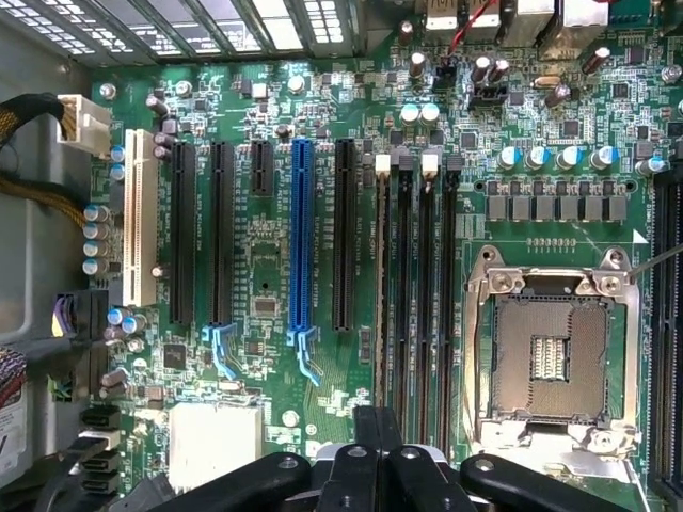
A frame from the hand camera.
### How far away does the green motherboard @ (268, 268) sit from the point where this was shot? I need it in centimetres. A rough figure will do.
approximately 21 cm

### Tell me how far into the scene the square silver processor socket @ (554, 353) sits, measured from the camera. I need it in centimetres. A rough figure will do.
approximately 19 cm

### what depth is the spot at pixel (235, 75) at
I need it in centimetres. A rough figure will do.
approximately 21 cm

